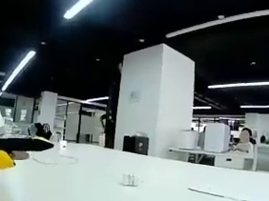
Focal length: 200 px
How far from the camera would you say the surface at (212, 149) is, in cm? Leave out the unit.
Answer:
252.1
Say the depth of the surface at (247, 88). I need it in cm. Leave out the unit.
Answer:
505.0
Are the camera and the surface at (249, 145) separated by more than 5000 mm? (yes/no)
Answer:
No.
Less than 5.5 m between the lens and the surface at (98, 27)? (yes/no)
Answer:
Yes.
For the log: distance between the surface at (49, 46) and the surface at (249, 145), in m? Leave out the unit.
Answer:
4.653
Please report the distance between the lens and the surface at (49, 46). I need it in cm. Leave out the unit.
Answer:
408.2
